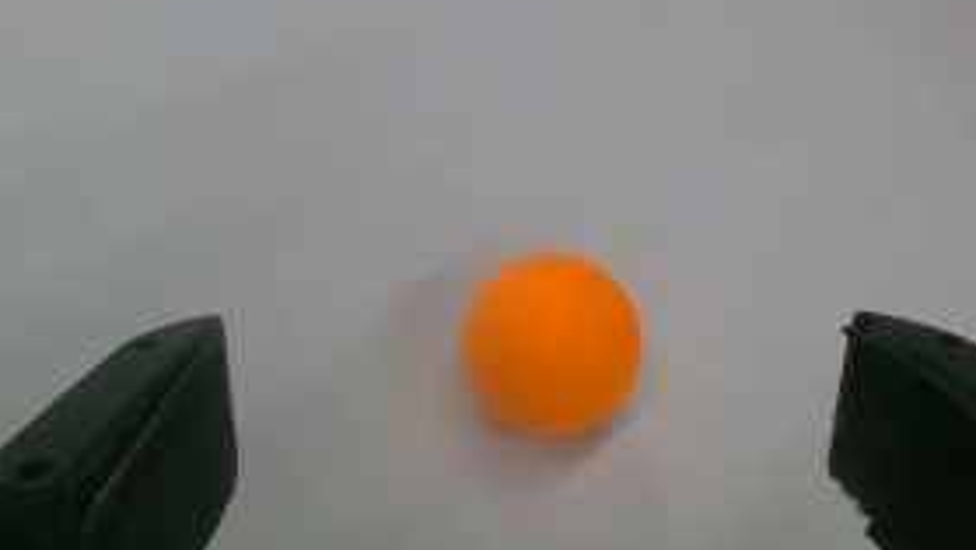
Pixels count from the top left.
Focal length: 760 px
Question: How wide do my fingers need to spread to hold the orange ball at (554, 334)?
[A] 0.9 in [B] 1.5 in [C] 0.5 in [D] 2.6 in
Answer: B

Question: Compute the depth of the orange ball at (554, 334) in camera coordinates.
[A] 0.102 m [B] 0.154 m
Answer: B

